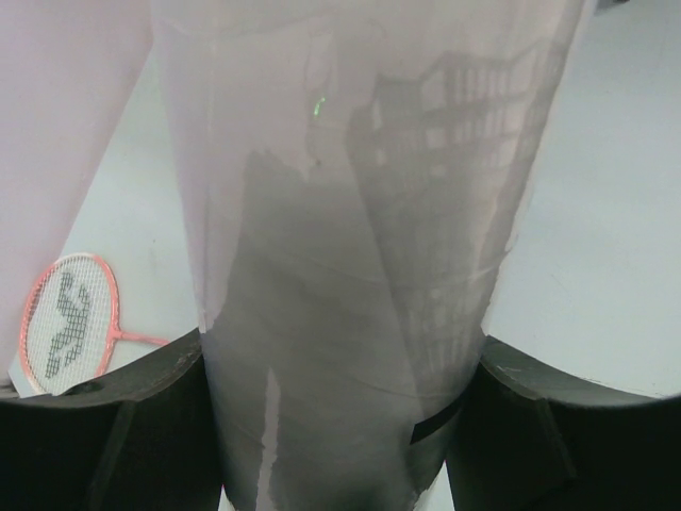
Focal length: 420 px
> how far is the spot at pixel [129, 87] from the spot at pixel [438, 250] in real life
About 664 millimeters, straight-line.
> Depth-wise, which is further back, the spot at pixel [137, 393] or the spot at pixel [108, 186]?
The spot at pixel [108, 186] is further away.
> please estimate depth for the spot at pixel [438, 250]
The depth is 64 millimeters.
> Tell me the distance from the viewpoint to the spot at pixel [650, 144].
259 millimeters.
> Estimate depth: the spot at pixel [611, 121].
Close to 272 millimeters.
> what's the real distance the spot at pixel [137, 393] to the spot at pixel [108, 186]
The distance is about 600 millimeters.
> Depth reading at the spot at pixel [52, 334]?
Depth: 578 millimeters.
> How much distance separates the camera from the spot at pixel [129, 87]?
I'd say 591 millimeters.
